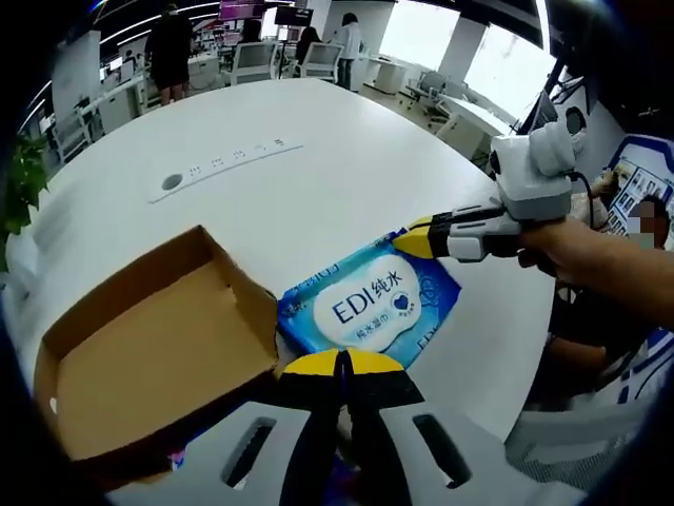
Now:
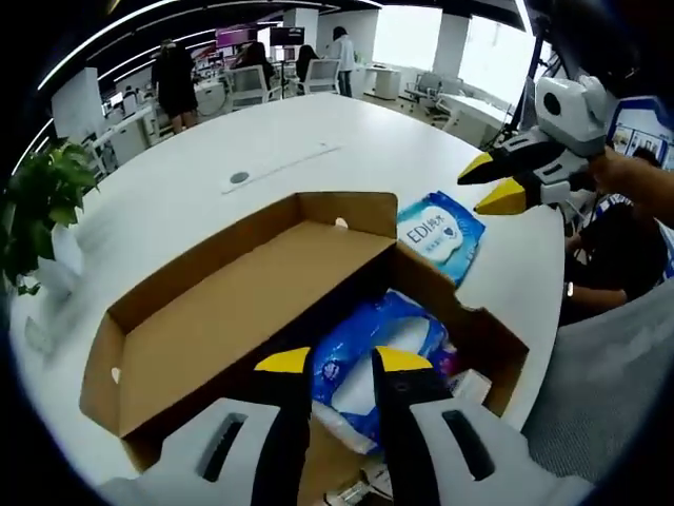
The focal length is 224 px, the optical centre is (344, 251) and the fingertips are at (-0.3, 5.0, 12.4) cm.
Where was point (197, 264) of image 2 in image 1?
[108, 301]
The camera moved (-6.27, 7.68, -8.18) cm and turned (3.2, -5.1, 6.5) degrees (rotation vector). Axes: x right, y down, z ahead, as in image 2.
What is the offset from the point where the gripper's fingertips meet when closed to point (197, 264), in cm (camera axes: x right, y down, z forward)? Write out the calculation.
In image 1: (108, 301)
Lens distortion: too large to triangulate
Estimated depth ≈ 21.2 cm
Right of the camera ≈ -16.6 cm
Down from the camera ≈ 1.4 cm
Offset = (right, down, depth) - fingertips = (-16.6, 1.4, 21.2) - (-0.3, 5.0, 12.4) = (-16.3, -3.6, 8.8) cm
Between the fingers? no
